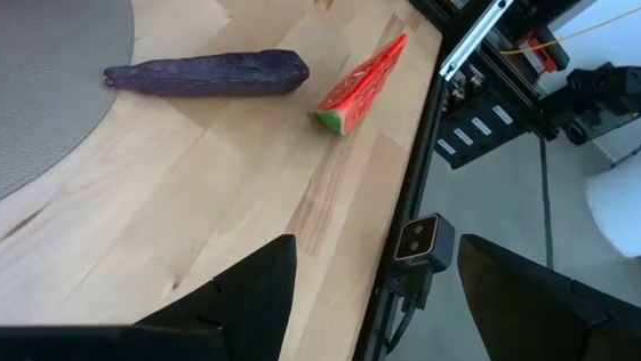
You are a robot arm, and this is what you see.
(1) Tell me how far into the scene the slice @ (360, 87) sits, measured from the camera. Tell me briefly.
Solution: The depth is 0.34 m.
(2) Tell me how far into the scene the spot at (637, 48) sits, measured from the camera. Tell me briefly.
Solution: The depth is 2.76 m.
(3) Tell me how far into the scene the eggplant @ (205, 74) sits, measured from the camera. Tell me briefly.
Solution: The depth is 0.29 m.
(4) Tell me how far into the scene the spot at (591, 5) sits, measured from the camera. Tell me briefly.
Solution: The depth is 2.70 m.
